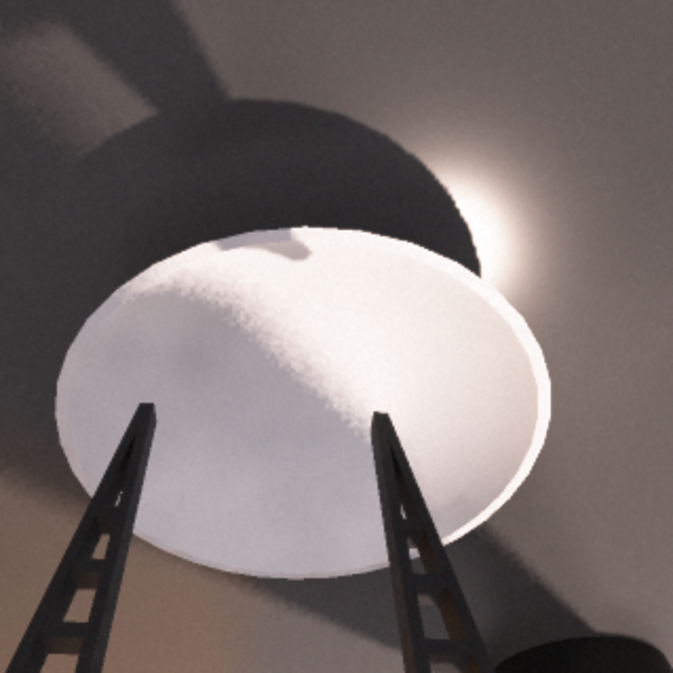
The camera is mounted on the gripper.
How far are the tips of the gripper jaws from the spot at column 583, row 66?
10.7 cm.

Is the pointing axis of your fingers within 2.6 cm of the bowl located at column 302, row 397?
No.

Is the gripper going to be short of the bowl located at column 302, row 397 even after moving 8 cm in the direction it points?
No.

